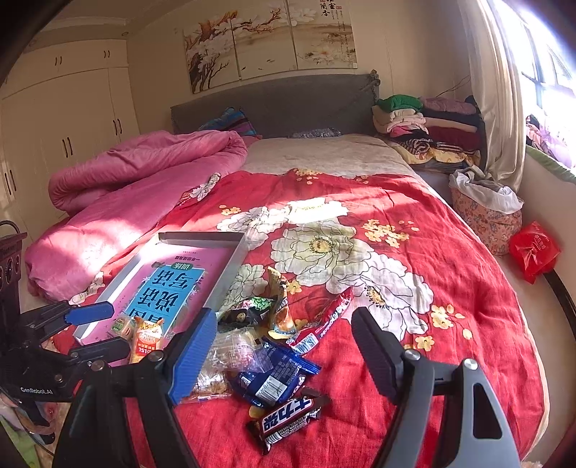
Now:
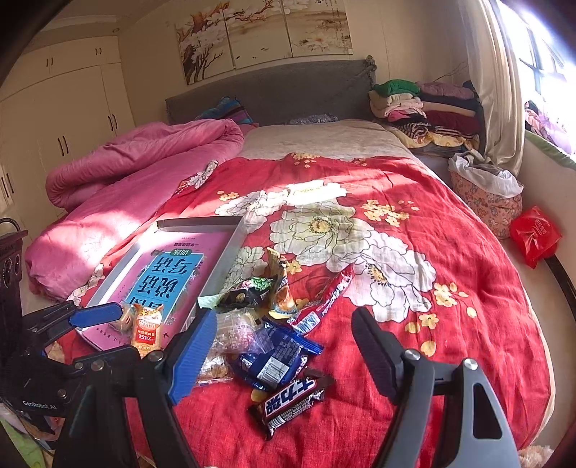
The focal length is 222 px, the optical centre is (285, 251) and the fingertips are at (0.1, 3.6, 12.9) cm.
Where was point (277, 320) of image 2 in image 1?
[276, 340]
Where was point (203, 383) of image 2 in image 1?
[203, 399]
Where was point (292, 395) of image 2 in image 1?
[289, 413]
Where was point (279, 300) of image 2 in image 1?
[279, 321]
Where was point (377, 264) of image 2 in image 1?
[375, 286]
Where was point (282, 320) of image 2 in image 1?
[281, 340]
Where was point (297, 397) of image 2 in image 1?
[294, 415]
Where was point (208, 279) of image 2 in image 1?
[210, 296]
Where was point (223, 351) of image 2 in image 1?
[223, 370]
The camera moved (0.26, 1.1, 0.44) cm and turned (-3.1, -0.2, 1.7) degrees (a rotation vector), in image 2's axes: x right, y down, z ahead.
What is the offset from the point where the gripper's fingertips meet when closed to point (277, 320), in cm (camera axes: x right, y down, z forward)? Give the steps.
Match in image 1: (276, 340)
Lens distortion: small
With the camera's turn undone = (276, 340) rotated by (3.1, 0.2, -1.7) degrees = (279, 327)
Shift in y = 327 − 320 = 7 px, too small to triangulate
Depth by eye ≈ 22.2 cm
Right of the camera ≈ -0.8 cm
Down from the camera ≈ 7.1 cm
Offset = (right, down, depth) − fingertips = (-0.8, 7.1, 22.2) − (0.1, 3.6, 12.9) = (-0.9, 3.5, 9.3) cm
Between the fingers? no
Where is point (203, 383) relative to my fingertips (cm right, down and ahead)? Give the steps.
Match in image 1: (203, 399)
Lens distortion: too large to triangulate
Depth by eye ≈ 17.8 cm
Right of the camera ≈ -8.0 cm
Down from the camera ≈ 12.9 cm
Offset = (right, down, depth) − fingertips = (-8.0, 12.9, 17.8) − (0.1, 3.6, 12.9) = (-8.1, 9.3, 4.9) cm
Between the fingers? no
